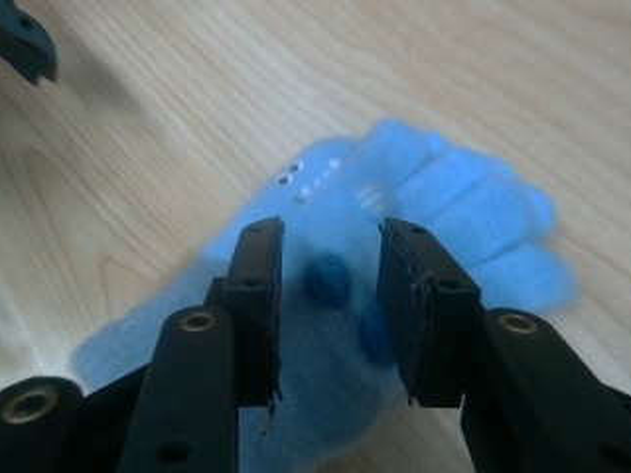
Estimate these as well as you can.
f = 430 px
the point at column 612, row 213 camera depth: 0.15 m.
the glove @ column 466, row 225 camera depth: 0.13 m.
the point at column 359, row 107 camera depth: 0.17 m.
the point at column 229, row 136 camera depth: 0.16 m.
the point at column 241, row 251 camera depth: 0.09 m.
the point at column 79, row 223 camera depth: 0.15 m.
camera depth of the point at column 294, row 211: 0.12 m.
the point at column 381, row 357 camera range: 0.10 m.
